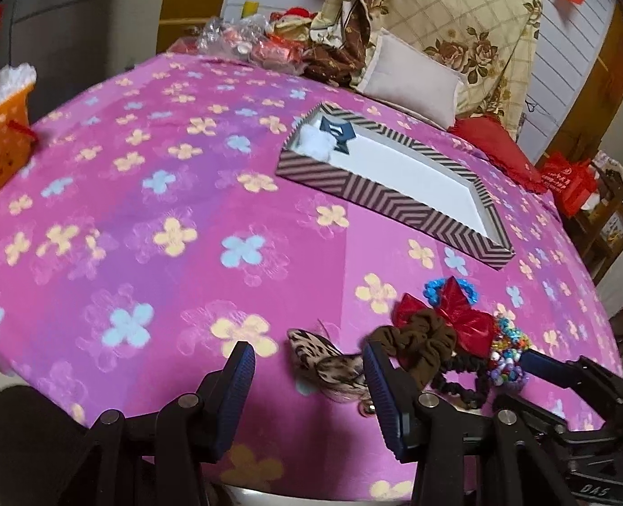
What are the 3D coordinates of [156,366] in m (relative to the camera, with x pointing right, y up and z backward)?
(-0.099, -0.071, -0.145)

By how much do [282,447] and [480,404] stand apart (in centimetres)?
15.8

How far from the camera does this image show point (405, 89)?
84.6cm

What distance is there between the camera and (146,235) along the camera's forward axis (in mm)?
207

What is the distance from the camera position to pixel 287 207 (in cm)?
27.6

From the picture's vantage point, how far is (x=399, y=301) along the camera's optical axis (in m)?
0.23

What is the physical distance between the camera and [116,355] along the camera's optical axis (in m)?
0.14

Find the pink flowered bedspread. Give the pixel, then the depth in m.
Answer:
[153,209], 0.229 m

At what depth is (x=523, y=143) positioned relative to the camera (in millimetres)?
1052

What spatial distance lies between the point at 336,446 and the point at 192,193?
0.833ft

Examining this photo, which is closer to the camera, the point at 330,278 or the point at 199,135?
the point at 330,278

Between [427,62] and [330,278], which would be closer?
[330,278]

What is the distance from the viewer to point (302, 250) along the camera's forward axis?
243 millimetres

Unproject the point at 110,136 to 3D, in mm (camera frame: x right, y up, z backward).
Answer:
(-289, 178, -296)

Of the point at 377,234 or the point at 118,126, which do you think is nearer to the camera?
the point at 377,234

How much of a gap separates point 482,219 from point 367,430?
1.273 feet

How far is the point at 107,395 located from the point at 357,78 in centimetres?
108.3

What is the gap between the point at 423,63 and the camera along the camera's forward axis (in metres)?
0.85

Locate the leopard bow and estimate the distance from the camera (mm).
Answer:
(326, 357), 135 mm
